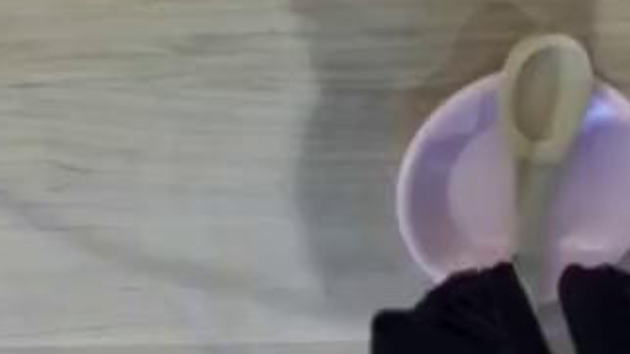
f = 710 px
Operator: I want to know how far the spoon near (546,116) is from the camera. Answer in centimetres. Format: JSON
Robot: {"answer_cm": 19.3}
Operator: If I'm looking through this camera, how far away is the pink plate near (619,184) in centimetres? Format: JSON
Robot: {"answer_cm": 20.9}
Operator: Depth reading at the spot at (357,155) in centimetres? Format: JSON
Robot: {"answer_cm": 21.7}
Operator: Depth reading at the spot at (216,108) in centimetres? Format: JSON
Robot: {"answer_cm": 21.3}
Operator: Could you estimate how far the spot at (85,325) is from the camera in centimetres? Format: JSON
Robot: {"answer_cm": 24.4}
